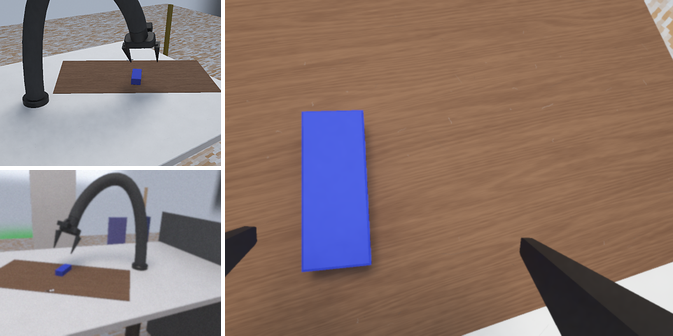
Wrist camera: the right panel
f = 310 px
<question>What's the distance to the block near x=334, y=191 from the camera position in meters?</question>
<answer>0.179 metres</answer>
<question>What's the straight distance from point x=341, y=118 over to the block near x=334, y=191 in meters?</question>
<answer>0.047 metres</answer>
<question>Camera-to-point x=341, y=118 range in meters?</question>
<answer>0.191 metres</answer>
<question>Can you estimate how far point x=248, y=153 is from point x=449, y=14 in meters?</question>
<answer>0.192 metres</answer>
<question>Say the depth of point x=449, y=14. Give it in meters.</question>
<answer>0.263 metres</answer>
<question>Would you say point x=237, y=19 sits under 0.3 metres away from the camera? (Y/N)</question>
<answer>Y</answer>
<question>How far apart, point to point, are point x=237, y=19 and point x=432, y=269 in meters?</question>
<answer>0.232 metres</answer>
<question>Report the point-to-point distance between point x=341, y=132 and point x=318, y=212. Give it in meters.</question>
<answer>0.051 metres</answer>
